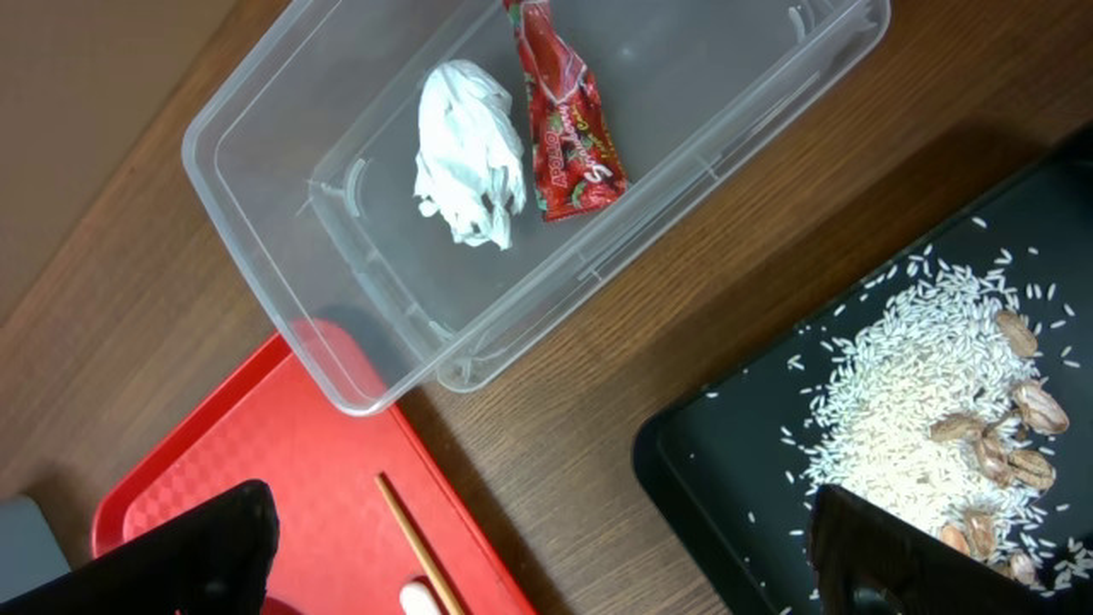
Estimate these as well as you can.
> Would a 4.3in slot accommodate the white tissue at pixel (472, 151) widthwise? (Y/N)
Y.
